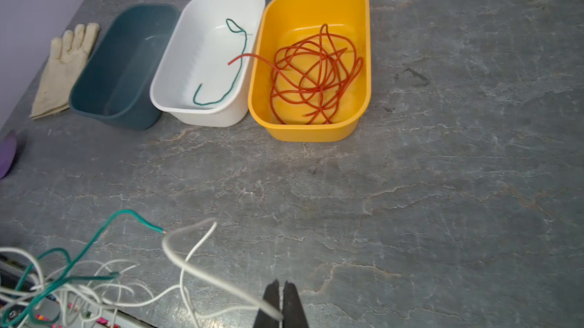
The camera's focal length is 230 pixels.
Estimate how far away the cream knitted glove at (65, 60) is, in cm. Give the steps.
Physical size ≈ 25.0 cm
Opposite edges: (43, 116), (80, 24)
Apparent size = sqrt((80 - 43)^2 + (116 - 24)^2) = 99 px
Distance from the camera = focal length * physical size / apparent size = 230 * 25.0 / 99 = 58.1 cm
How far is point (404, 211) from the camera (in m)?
0.294
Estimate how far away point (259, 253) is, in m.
0.315
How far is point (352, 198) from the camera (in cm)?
31.3
